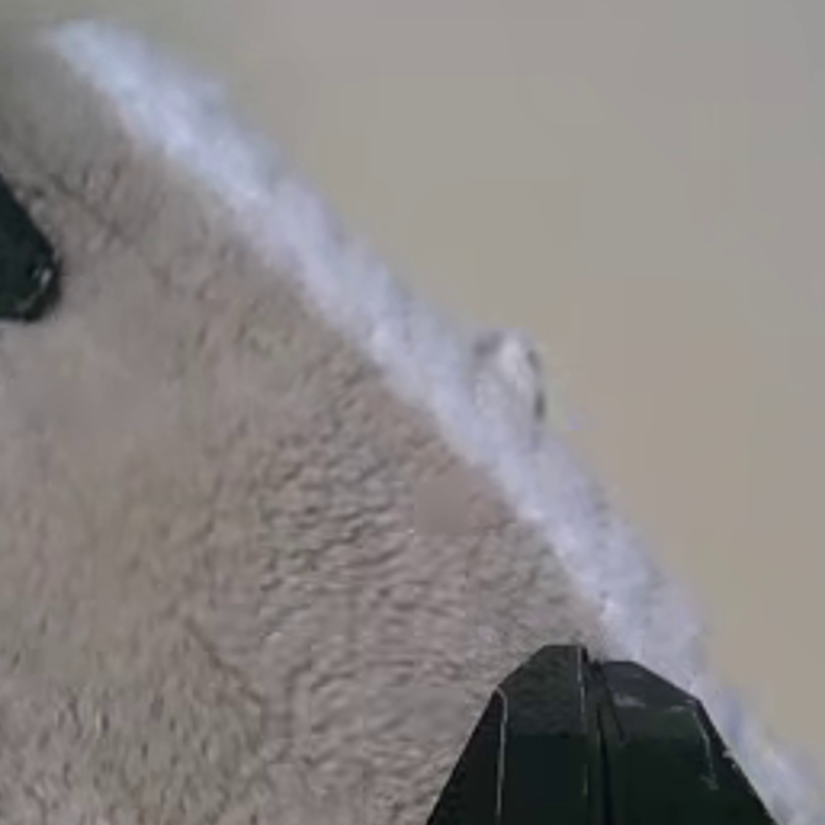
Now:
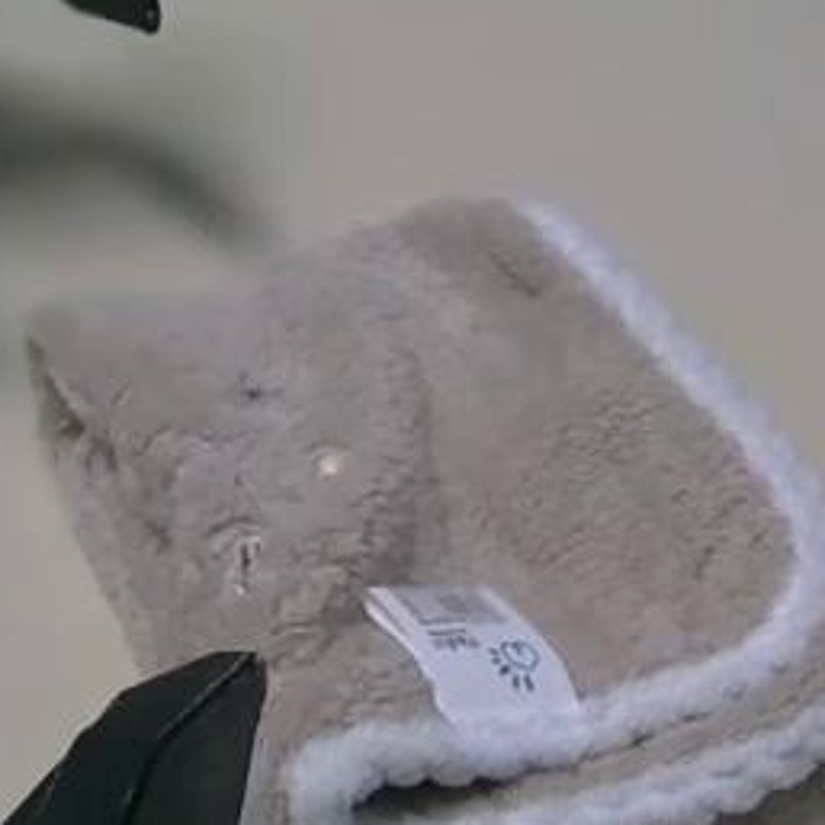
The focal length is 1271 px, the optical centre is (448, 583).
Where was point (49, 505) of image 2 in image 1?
out of view
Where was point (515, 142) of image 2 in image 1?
out of view
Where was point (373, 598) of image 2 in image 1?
out of view
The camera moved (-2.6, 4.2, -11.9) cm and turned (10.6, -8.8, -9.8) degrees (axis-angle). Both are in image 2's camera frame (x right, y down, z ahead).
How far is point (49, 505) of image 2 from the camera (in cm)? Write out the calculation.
Match in image 1: out of view, so can't triangulate
Estimated depth ~ 26.3 cm
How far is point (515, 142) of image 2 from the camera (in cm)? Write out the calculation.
Match in image 1: out of view, so can't triangulate
Estimated depth ~ 37.7 cm
